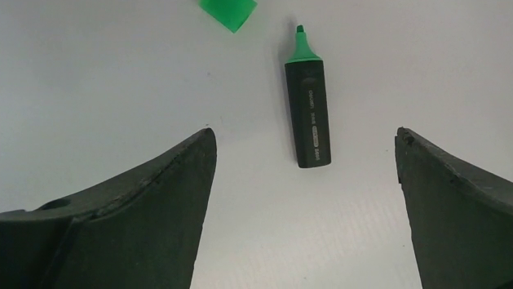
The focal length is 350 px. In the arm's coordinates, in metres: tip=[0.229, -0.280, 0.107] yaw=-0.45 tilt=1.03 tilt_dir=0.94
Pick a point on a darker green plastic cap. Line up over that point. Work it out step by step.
Darker green plastic cap: pixel (227, 3)
Going straight down, the gripper lands at: (265, 136)
Gap right in the picture ≈ -0.030 m
Gap up in the picture ≈ 0.089 m
Picture right, in the arm's axes = (cos(yaw), sin(yaw)) = (cos(-0.45), sin(-0.45)) = (0.900, -0.435)
Picture up, in the arm's axes = (-sin(yaw), cos(yaw)) = (0.435, 0.900)
Move = gap right * picture right + gap up * picture up = -0.030 * (0.900, -0.435) + 0.089 * (0.435, 0.900) = (0.012, 0.093) m
Goal = tip + move = (0.229, -0.280) + (0.012, 0.093) = (0.241, -0.187) m
Length of the move = sqrt(0.012^2 + 0.093^2) = 0.094 m
Already lined up (within 0.02 m)? 0.094 >= 0.02, so no
